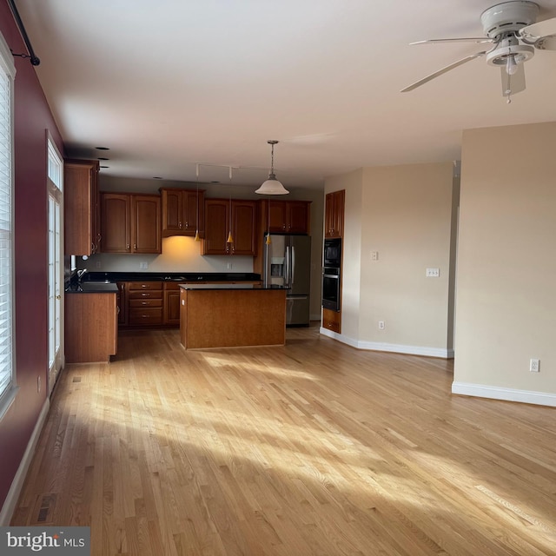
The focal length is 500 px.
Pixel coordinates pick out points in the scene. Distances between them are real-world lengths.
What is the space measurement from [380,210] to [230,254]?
3191 millimetres

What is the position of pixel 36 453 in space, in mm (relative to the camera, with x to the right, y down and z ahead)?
(-1547, 1125, 3182)

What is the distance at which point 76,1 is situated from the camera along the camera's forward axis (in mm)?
2393

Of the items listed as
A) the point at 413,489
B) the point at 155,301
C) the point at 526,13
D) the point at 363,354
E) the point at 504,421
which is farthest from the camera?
the point at 155,301

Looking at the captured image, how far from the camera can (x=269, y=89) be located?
11.9 ft

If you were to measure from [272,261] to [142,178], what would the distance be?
2.65 m

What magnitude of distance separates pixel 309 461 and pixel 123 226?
6112 millimetres

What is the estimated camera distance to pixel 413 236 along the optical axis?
654 centimetres

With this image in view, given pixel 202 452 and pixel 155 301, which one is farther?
pixel 155 301

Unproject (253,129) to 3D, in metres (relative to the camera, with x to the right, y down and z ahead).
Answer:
(-0.24, -1.44, 4.84)

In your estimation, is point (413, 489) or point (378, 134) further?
point (378, 134)

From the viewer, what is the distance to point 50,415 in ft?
12.8

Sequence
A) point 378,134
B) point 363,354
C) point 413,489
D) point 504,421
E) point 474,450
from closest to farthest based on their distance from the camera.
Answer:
point 413,489 → point 474,450 → point 504,421 → point 378,134 → point 363,354

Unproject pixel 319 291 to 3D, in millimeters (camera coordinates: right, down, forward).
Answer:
(804, 262, 9695)

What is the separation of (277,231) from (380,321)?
285 centimetres

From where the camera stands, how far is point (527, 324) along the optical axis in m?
4.48

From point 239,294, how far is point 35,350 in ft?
12.1

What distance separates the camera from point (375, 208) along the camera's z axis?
265 inches

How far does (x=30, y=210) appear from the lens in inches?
123

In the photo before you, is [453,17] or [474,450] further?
[474,450]

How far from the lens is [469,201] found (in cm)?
465

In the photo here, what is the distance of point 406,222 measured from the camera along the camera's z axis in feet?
21.6

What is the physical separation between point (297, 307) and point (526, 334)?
463 cm
